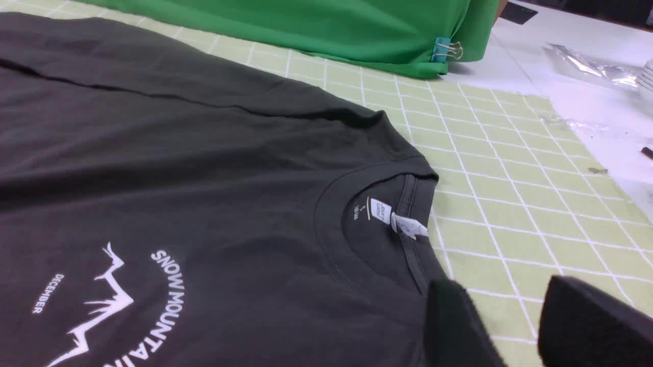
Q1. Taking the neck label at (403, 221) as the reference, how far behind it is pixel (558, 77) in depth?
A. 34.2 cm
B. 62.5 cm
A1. A.

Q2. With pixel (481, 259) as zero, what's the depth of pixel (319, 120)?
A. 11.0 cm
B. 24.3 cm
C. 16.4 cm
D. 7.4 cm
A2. A.

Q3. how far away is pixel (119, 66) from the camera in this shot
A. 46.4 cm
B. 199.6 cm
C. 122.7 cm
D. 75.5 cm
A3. A.

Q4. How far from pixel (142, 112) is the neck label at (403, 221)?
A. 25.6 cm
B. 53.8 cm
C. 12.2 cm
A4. A.

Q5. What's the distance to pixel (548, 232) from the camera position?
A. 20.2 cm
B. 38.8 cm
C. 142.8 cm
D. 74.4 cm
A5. B.

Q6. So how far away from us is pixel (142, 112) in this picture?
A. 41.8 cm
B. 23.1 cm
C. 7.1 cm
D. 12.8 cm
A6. A.

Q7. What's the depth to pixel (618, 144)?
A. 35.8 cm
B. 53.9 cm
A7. B.

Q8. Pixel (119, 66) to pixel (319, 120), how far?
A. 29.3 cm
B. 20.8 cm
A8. B.

